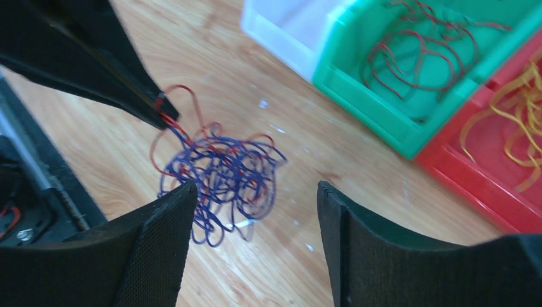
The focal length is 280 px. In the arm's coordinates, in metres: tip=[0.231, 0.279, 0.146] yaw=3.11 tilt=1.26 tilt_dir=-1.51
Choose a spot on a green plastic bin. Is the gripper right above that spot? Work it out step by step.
Green plastic bin: pixel (385, 112)
Going straight down, the gripper lands at: (297, 221)
Offset right in the picture ~ 0.086 m
Offset up in the picture ~ 0.084 m
Picture right, in the arm's axes = (cos(yaw), sin(yaw)) = (cos(3.11), sin(3.11)) = (-1.000, 0.032)
Picture up, in the arm's axes = (-sin(yaw), cos(yaw)) = (-0.032, -1.000)
Move = offset right * picture right + offset up * picture up = 0.086 * (-1.000, 0.032) + 0.084 * (-0.032, -1.000) = (-0.089, -0.081) m
Goal = tip + move = (0.231, 0.279) + (-0.089, -0.081) = (0.142, 0.198) m
Length of the move = sqrt((-0.089)**2 + (-0.081)**2) = 0.120 m
Lined up (within 0.02 m)? 0.120 >= 0.02, so no
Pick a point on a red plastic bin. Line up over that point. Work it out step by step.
Red plastic bin: pixel (484, 180)
Going straight down, the gripper lands at: (297, 221)
Offset right in the picture ~ 0.146 m
Offset up in the picture ~ 0.019 m
Picture right, in the arm's axes = (cos(yaw), sin(yaw)) = (cos(3.11), sin(3.11)) = (-1.000, 0.032)
Picture up, in the arm's axes = (-sin(yaw), cos(yaw)) = (-0.032, -1.000)
Move = offset right * picture right + offset up * picture up = 0.146 * (-1.000, 0.032) + 0.019 * (-0.032, -1.000) = (-0.147, -0.014) m
Goal = tip + move = (0.231, 0.279) + (-0.147, -0.014) = (0.084, 0.265) m
Length of the move = sqrt((-0.147)**2 + (-0.014)**2) = 0.148 m
Lined up already (within 0.02 m)? 0.148 >= 0.02, so no
